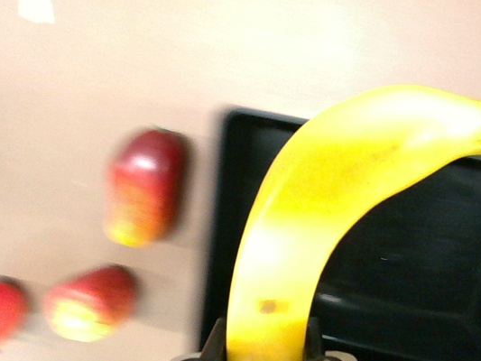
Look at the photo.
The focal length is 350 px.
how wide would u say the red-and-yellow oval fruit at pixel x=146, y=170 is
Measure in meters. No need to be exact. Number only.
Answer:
0.06
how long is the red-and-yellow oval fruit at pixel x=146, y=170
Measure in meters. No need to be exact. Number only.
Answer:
0.11
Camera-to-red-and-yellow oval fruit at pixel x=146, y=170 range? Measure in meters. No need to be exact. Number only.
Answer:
0.29
